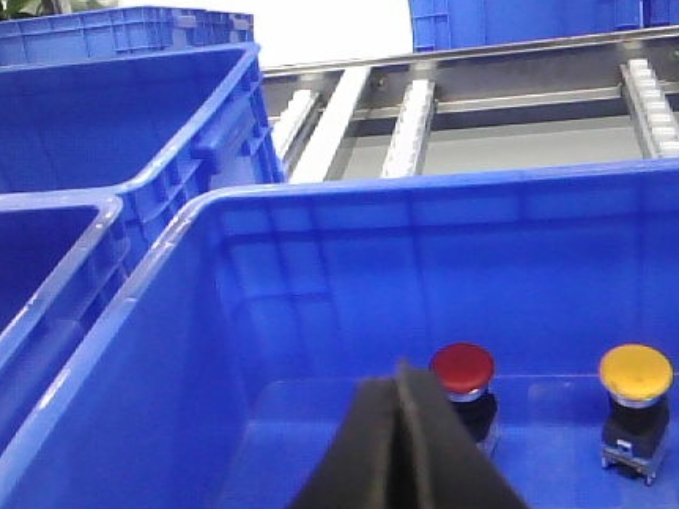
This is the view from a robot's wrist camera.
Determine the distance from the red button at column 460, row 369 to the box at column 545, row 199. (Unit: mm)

115 millimetres

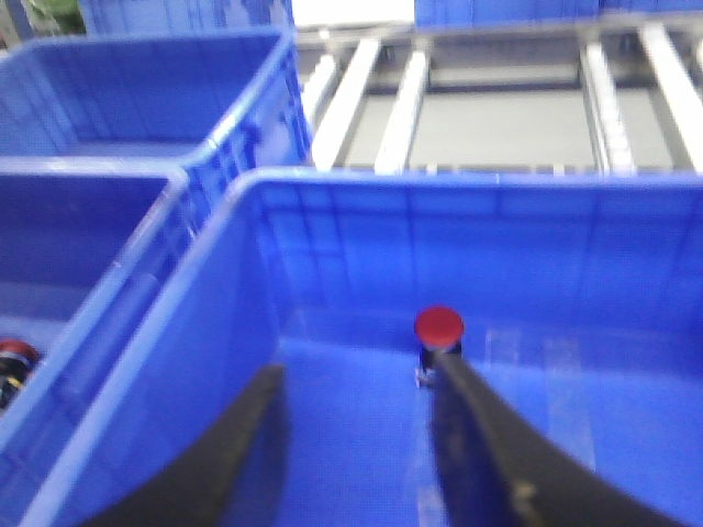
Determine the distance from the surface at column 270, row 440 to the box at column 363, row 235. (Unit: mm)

378 millimetres

